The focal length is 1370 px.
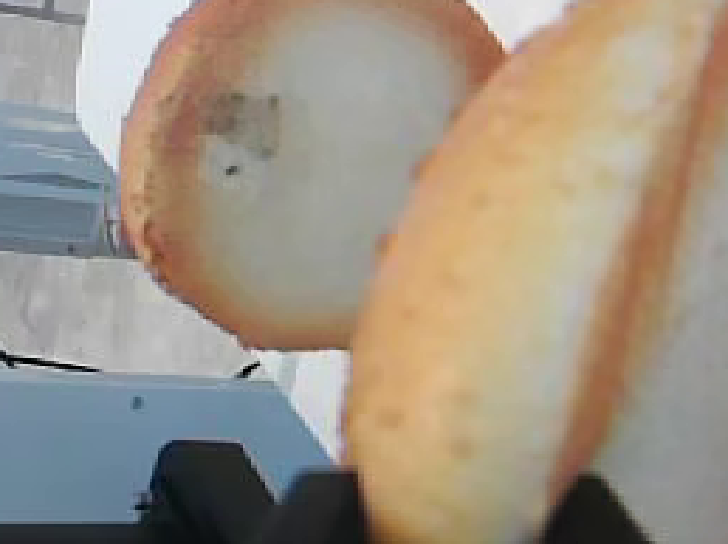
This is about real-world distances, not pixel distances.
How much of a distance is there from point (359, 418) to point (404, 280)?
12mm

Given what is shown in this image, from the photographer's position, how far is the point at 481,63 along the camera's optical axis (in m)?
0.322

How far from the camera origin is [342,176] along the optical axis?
314mm

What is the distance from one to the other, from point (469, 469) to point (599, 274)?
1.8cm

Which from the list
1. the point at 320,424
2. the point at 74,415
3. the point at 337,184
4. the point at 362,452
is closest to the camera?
the point at 362,452

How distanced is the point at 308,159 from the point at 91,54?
39.5cm

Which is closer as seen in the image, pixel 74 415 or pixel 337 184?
pixel 337 184

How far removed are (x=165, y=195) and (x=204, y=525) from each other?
0.675 feet

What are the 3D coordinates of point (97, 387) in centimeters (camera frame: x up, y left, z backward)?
(-8.1, 18.5, -97.4)

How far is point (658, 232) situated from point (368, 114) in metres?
0.204

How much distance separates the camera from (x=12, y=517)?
961 mm

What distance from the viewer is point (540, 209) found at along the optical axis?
107mm

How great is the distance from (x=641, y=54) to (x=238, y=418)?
0.916 metres

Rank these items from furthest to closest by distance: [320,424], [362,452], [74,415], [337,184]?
[74,415] > [320,424] > [337,184] > [362,452]

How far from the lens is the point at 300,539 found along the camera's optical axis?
103mm

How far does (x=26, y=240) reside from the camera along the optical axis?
135.4cm

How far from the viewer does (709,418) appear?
141 millimetres

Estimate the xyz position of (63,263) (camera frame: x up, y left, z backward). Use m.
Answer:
(0.022, 0.788, -3.688)

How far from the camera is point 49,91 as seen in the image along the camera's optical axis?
353.9cm

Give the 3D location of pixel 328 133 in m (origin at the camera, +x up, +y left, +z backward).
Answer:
(0.031, 0.008, -0.310)

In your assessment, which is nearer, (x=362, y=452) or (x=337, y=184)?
(x=362, y=452)

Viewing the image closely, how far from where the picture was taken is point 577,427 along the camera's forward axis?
0.348ft
